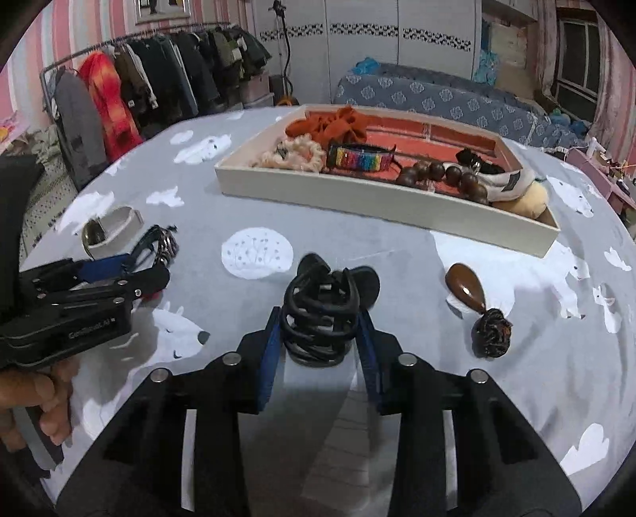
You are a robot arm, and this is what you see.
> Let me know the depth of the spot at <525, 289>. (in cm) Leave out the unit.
13.6
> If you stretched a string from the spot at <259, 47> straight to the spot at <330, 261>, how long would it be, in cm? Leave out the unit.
267.2
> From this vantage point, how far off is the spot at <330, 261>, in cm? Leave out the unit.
17.2
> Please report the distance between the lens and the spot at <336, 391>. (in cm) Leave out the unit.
11.0
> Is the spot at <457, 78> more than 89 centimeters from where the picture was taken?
Yes.
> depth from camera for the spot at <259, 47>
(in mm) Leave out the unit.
1766
